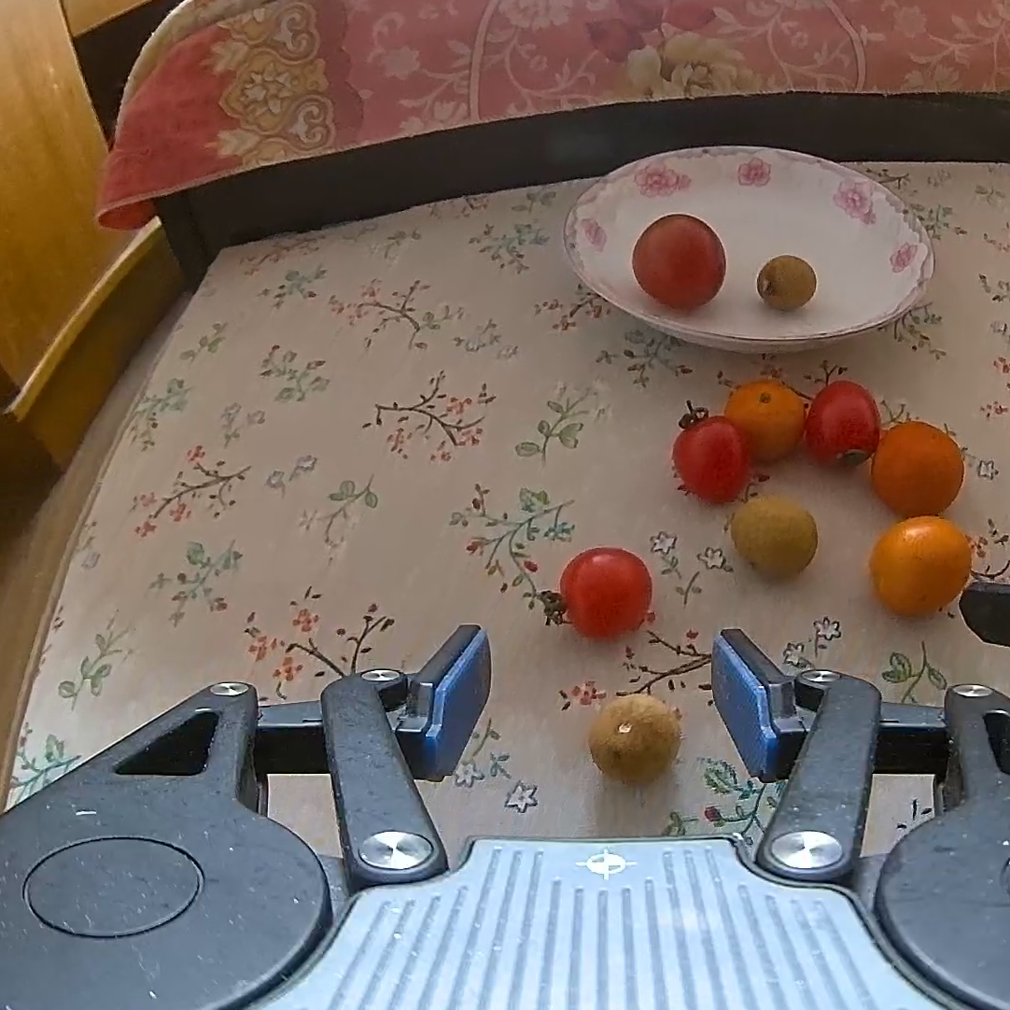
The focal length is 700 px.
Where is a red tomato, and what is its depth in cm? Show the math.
Location: (679, 260)
Endpoints: (645, 228), (714, 297)
Apparent size = √((714 - 645)² + (297 - 228)²) = 98 px
True size ≈ 4.3 cm
Depth = focal length · true size / apparent size = 700 · 4.3 / 98 = 30.7 cm
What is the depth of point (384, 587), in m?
0.238
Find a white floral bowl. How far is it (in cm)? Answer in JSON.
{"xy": [877, 189], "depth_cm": 33.1}
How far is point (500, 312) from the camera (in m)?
0.336
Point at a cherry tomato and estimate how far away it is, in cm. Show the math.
Location: (607, 590)
Endpoints: (558, 594), (652, 594)
Apparent size = 652 - 558 = 94 px
True size ≈ 2.9 cm
Depth = focal length · true size / apparent size = 700 · 2.9 / 94 = 21.6 cm
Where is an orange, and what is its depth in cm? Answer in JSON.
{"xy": [919, 565], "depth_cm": 20.3}
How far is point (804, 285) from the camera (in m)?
0.306
